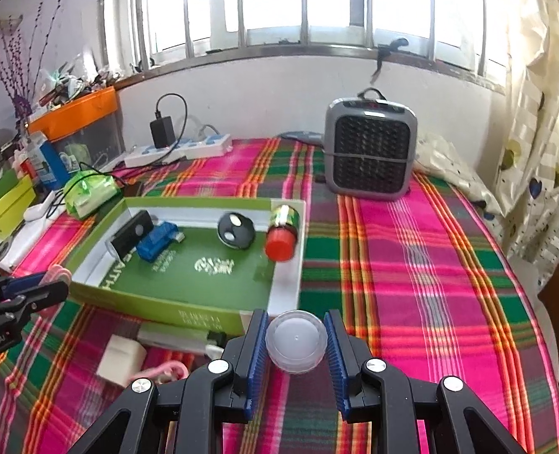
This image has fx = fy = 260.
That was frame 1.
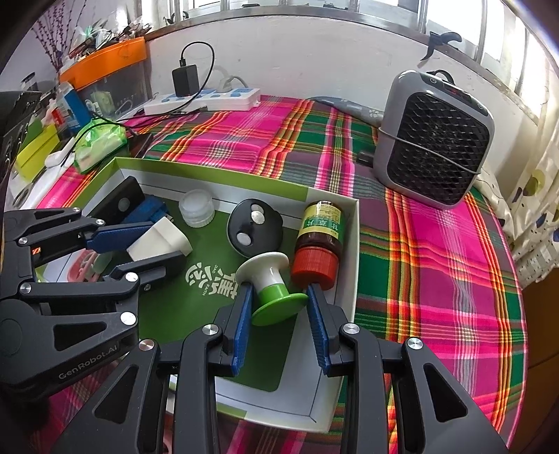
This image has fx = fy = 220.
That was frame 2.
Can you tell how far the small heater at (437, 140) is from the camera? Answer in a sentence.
The camera is separated from the small heater at (437, 140) by 14.0 centimeters.
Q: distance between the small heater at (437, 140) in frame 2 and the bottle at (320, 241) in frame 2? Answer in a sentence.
Measured point to point, the small heater at (437, 140) in frame 2 and the bottle at (320, 241) in frame 2 are 14.8 centimeters apart.
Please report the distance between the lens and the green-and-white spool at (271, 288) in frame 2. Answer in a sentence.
In camera coordinates, the green-and-white spool at (271, 288) in frame 2 has a depth of 10.9 centimeters.
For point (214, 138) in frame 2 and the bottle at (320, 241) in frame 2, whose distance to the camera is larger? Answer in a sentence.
As for point (214, 138) in frame 2 and the bottle at (320, 241) in frame 2, the farther away is point (214, 138) in frame 2.
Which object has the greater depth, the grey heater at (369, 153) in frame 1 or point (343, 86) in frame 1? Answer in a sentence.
From the camera's viewpoint, the farther of the grey heater at (369, 153) in frame 1 and point (343, 86) in frame 1 is point (343, 86) in frame 1.
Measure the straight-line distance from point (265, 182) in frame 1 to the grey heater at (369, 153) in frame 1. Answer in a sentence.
The Euclidean distance from point (265, 182) in frame 1 to the grey heater at (369, 153) in frame 1 measures 15.7 centimeters.
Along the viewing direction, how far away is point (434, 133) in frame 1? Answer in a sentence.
The distance from the camera to point (434, 133) in frame 1 is 45.7 centimeters.
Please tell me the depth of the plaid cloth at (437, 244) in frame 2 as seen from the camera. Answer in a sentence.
From the lens, the plaid cloth at (437, 244) in frame 2 is about 16.4 centimeters away.
